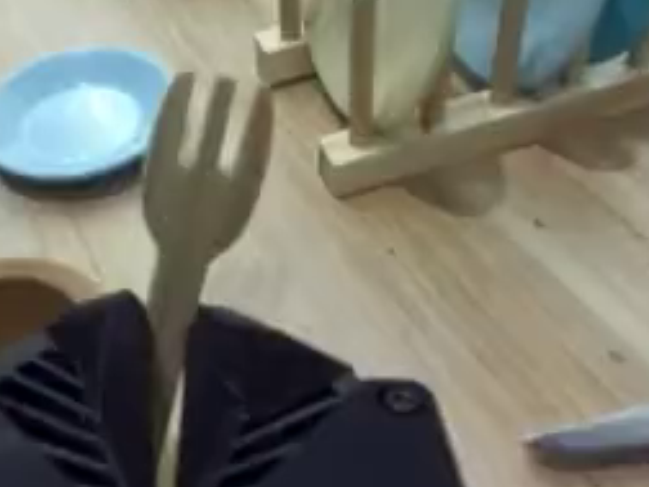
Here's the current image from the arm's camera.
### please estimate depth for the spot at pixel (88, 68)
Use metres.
around 0.37 m

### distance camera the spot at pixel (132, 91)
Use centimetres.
around 36 cm

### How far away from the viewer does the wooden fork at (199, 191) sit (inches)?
around 7 in

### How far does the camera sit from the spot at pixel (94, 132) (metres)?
around 0.35 m

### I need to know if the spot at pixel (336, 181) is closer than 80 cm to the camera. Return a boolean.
true

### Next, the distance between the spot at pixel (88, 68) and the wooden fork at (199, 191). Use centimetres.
around 20 cm

